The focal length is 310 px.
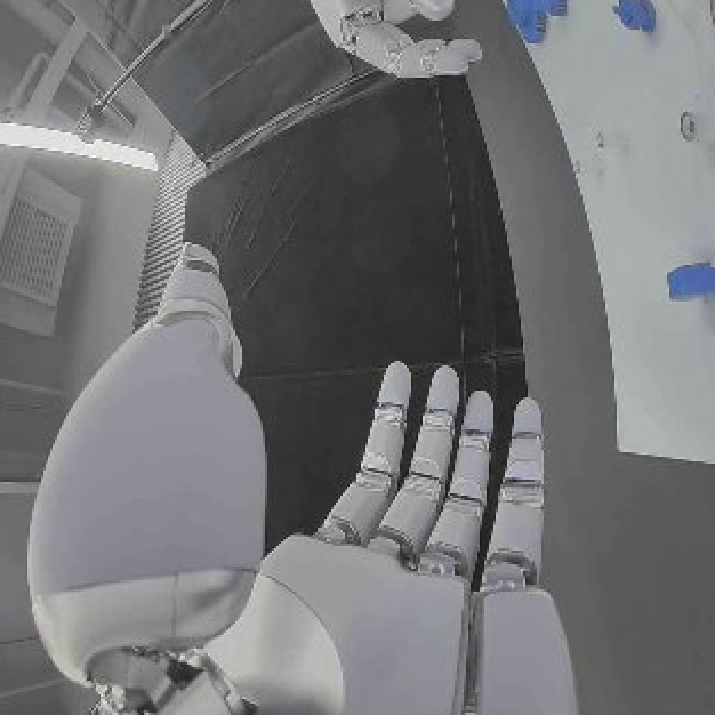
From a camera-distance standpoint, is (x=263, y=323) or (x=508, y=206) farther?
(x=263, y=323)

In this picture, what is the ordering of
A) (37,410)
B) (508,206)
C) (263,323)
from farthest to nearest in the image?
(37,410), (263,323), (508,206)

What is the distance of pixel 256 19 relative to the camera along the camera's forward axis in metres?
0.817

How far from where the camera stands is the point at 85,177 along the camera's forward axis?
142.4 cm

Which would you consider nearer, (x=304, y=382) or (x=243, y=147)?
(x=304, y=382)

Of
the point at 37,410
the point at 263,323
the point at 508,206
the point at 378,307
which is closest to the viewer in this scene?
the point at 508,206

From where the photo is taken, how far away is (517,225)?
421mm

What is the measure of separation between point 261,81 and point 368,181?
23.65 inches

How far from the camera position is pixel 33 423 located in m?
1.236

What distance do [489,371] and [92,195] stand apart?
7.902 feet

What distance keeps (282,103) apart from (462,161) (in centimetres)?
76.4

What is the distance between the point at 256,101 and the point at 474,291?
1021mm

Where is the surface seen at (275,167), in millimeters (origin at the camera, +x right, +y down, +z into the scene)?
(-287, -564, 1036)

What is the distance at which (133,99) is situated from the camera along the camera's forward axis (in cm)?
169.9

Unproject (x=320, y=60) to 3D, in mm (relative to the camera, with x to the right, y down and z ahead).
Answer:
(-101, -891, 966)

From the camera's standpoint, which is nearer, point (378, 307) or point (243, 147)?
point (378, 307)

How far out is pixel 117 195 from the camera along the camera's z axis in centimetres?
164.7

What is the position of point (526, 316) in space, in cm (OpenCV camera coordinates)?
(24.8, -4.8, 42.5)

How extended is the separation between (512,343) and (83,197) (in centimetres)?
243.6

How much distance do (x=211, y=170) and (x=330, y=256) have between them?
77.9 cm

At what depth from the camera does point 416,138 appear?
0.836 m

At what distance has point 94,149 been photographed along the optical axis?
110.7 centimetres

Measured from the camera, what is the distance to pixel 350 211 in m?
0.904
